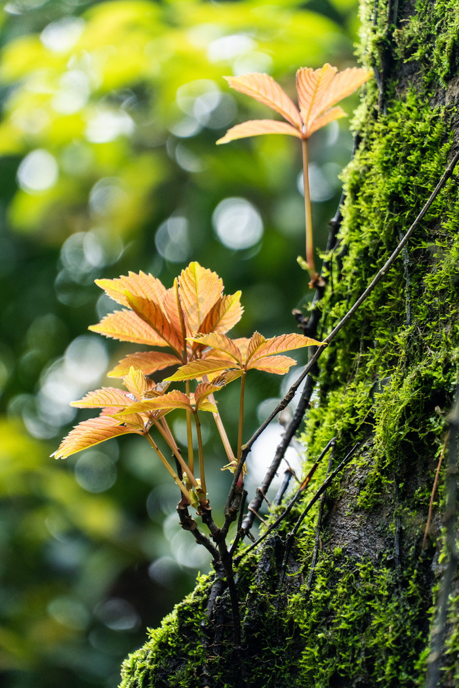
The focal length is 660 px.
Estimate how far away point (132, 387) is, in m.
0.33
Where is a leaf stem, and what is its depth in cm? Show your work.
Location: (308, 208)
Edges: (304, 138), (311, 278)
Apparent size = sqrt((311 - 304)^2 + (278 - 138)^2) = 140 px
Real size ≈ 9.1 cm
Depth = focal length * real size / apparent size = 660 * 9.1 / 140 = 42.9 cm
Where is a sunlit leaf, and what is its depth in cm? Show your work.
Location: (309, 100)
Edges: (217, 141), (371, 76)
Apparent size = sqrt((371 - 217)^2 + (141 - 76)^2) = 167 px
Real size ≈ 10.4 cm
Depth = focal length * real size / apparent size = 660 * 10.4 / 167 = 41.1 cm
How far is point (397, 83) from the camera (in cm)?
43.1
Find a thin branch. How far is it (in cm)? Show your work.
Location: (279, 453)
Edges: (245, 531), (312, 379)
Apparent size = sqrt((312 - 245)^2 + (531 - 379)^2) = 166 px
Real size ≈ 10.4 cm
Depth = focal length * real size / apparent size = 660 * 10.4 / 166 = 41.3 cm
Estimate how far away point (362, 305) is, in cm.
40.4
